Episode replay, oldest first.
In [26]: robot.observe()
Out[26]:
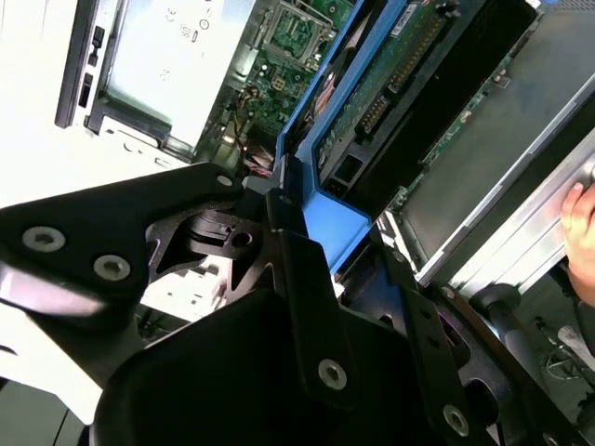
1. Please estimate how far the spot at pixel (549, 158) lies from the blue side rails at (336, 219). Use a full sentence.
Going straight from the spot at pixel (549, 158) to the blue side rails at (336, 219) covers 24.3cm.
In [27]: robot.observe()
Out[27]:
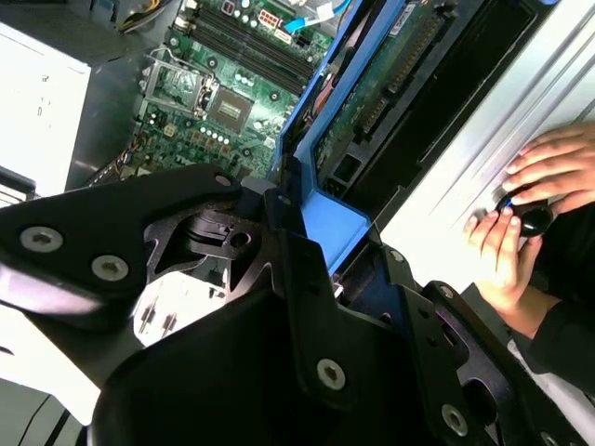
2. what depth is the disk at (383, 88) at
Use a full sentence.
The distance from the camera to the disk at (383, 88) is 12.1cm.
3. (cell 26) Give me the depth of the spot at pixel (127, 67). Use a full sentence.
The range from the camera to the spot at pixel (127, 67) is 26.6cm.
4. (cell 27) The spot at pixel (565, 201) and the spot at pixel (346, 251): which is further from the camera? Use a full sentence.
Of the spot at pixel (565, 201) and the spot at pixel (346, 251), the one sitting further away is the spot at pixel (565, 201).
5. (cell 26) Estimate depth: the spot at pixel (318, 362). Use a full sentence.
The depth of the spot at pixel (318, 362) is 6.6cm.
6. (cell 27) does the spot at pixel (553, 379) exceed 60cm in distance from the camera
Yes.
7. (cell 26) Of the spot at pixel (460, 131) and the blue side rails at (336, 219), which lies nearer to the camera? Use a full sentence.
In the depth comparison of the spot at pixel (460, 131) and the blue side rails at (336, 219), the closer one is the blue side rails at (336, 219).
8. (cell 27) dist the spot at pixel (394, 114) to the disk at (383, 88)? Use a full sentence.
A string stretched from the spot at pixel (394, 114) to the disk at (383, 88) would measure 0.9cm.
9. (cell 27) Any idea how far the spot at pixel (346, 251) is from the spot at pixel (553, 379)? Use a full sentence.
The distance from the spot at pixel (346, 251) to the spot at pixel (553, 379) is 103.3cm.
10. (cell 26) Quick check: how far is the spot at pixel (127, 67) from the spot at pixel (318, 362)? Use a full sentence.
A string stretched from the spot at pixel (127, 67) to the spot at pixel (318, 362) would measure 27.4cm.
